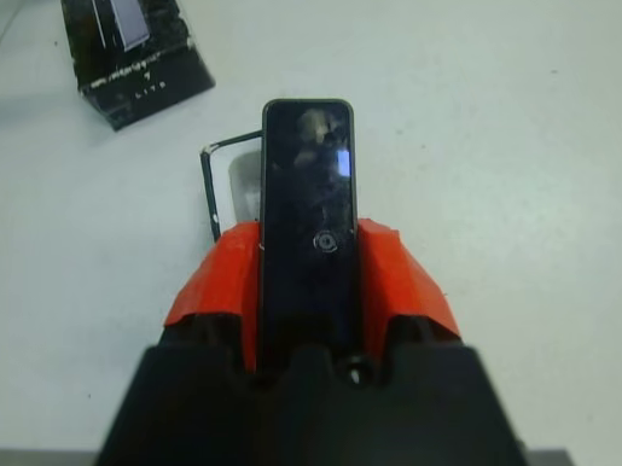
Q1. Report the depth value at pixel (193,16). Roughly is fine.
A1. 0.20 meters

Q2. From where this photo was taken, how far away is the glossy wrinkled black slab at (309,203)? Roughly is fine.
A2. 0.11 meters

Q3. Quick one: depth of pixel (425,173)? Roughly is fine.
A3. 0.15 meters

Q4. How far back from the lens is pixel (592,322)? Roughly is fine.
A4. 0.11 meters

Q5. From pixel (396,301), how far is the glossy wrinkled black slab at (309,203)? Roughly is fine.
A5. 0.05 meters

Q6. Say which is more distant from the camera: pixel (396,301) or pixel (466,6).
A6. pixel (466,6)

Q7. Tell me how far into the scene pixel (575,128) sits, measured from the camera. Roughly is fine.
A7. 0.14 meters

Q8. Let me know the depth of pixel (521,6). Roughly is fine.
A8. 0.17 meters

